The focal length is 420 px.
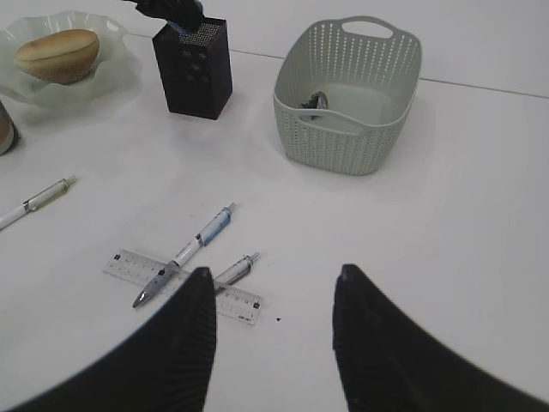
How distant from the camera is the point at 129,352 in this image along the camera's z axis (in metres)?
0.076

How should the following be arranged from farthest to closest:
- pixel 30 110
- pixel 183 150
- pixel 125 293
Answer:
pixel 30 110 → pixel 183 150 → pixel 125 293

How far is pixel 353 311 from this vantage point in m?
0.096

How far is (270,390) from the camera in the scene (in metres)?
0.354

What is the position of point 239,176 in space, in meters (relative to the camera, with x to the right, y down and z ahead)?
(-0.045, -0.016, 0.513)

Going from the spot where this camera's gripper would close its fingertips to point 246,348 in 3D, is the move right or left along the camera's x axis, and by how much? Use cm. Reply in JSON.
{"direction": "left", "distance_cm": 2.5}

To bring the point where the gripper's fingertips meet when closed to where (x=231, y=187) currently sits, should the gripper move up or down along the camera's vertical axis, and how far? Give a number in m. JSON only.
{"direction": "up", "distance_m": 0.028}

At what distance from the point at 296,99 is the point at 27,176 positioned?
0.351 m

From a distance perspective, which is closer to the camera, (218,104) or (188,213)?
(188,213)

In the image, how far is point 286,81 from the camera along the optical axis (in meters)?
0.529

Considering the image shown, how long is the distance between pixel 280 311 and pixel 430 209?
210 millimetres

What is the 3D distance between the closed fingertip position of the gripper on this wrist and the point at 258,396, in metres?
0.273

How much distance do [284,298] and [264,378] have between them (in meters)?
0.075

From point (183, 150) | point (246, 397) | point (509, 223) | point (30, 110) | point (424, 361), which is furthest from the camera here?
point (30, 110)

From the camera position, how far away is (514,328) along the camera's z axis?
1.270ft

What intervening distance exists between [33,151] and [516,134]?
2.057 feet

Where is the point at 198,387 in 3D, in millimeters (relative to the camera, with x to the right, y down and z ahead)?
(-18, 46, 98)

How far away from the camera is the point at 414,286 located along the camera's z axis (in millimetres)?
415

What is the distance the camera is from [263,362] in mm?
369

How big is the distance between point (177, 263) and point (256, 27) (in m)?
0.486

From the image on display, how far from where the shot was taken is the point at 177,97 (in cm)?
57.1

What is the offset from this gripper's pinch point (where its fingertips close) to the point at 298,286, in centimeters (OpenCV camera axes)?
(2.4, 7.0, 29.5)

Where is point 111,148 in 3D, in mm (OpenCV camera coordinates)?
(-213, -54, 548)

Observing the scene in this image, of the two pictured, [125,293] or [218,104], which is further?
[218,104]

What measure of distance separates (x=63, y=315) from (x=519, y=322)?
423 millimetres

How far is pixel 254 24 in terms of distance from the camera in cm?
75.4

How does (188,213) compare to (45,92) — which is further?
(45,92)
